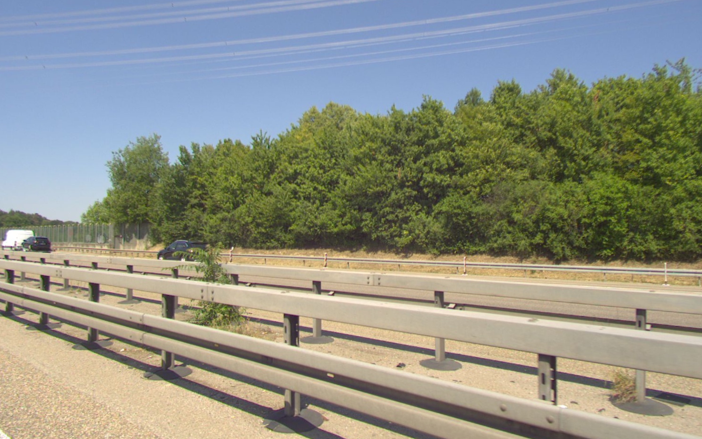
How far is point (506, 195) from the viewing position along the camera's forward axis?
31.7 metres

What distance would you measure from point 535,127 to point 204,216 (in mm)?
33092

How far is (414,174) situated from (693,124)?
17.6 meters

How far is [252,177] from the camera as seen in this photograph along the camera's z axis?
45802 mm

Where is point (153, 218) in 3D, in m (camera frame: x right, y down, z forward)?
(-23.50, -0.16, 55.25)

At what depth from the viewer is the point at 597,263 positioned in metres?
29.4

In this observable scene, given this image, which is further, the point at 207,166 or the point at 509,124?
the point at 207,166

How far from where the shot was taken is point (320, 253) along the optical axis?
4030 centimetres

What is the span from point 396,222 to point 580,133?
14.3 meters

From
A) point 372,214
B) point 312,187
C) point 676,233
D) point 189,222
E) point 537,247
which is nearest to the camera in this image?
point 676,233

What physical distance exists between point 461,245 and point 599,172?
9.90m

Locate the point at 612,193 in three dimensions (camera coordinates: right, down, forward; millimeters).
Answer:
(15370, -1457, 28329)

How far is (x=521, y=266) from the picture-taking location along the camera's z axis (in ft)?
89.7

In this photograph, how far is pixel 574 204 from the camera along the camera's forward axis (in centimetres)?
2978

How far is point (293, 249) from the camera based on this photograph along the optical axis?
42603 mm

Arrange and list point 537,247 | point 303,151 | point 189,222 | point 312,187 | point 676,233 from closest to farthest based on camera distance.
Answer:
point 676,233
point 537,247
point 312,187
point 303,151
point 189,222

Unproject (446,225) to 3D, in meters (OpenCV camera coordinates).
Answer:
(6.90, 0.42, 34.55)

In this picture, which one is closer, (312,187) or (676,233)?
(676,233)

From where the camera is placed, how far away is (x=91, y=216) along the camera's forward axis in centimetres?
6773

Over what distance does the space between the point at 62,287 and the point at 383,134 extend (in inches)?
1141

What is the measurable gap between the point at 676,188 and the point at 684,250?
11.7ft

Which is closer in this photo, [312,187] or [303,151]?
[312,187]

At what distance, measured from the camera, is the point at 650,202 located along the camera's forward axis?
94.5ft
